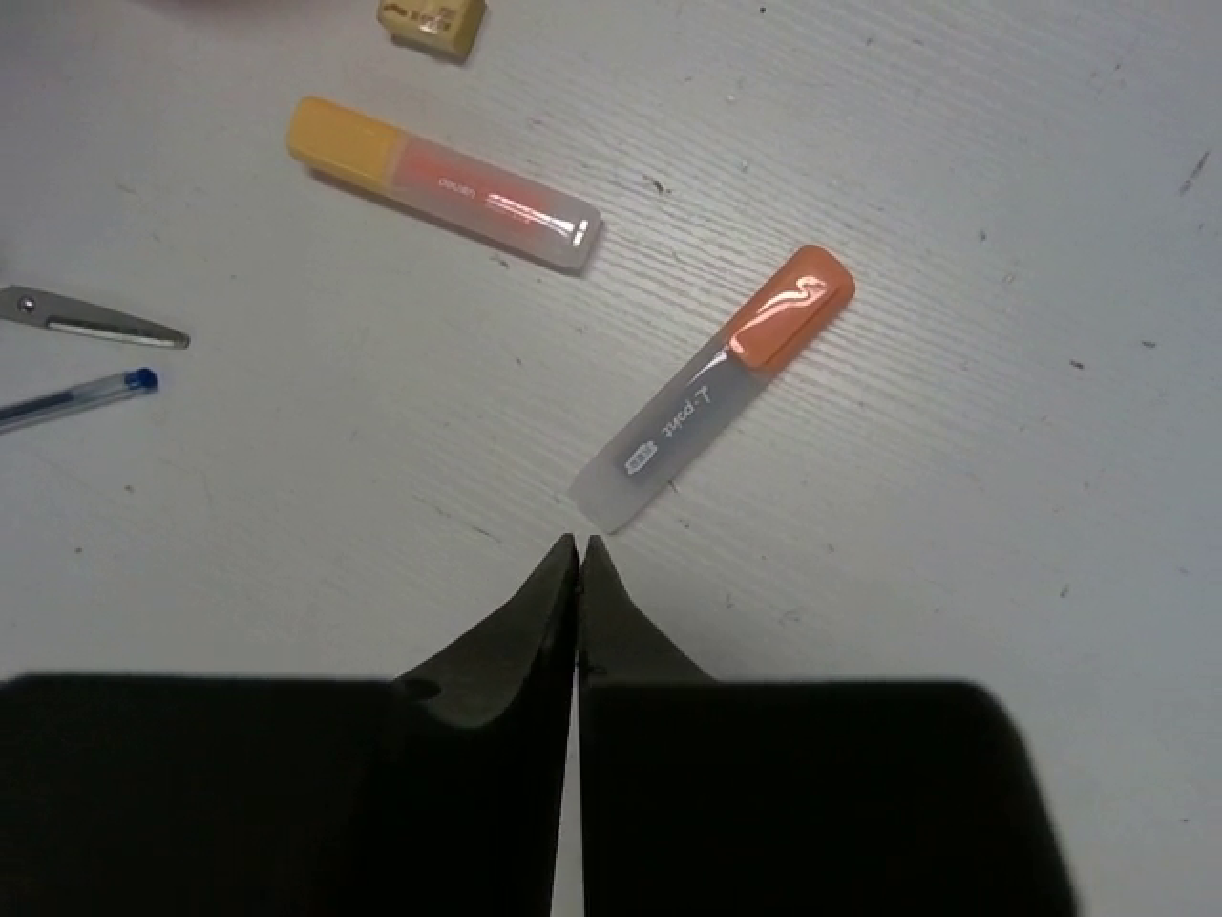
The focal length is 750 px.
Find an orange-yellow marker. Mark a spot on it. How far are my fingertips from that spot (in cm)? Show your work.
Where the fingertips would meet: at (579, 553), depth ≈ 14.9 cm
Orange-yellow marker: at (812, 287), depth ≈ 23.7 cm
Forward = object depth - fingertip depth = 23.7 - 14.9 = 8.8 cm
Right of the fingertips ≈ 7.0 cm
Down from the fingertips ≈ -7.5 cm
Distance = √(forward² + right² + down²) = √(8.8² + 7.0² + (-7.5)²) = 13.5 cm
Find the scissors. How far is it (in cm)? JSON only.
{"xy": [27, 306], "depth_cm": 30.2}
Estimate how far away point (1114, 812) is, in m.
0.238
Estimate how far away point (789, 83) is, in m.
0.251
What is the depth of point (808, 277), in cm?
23.8
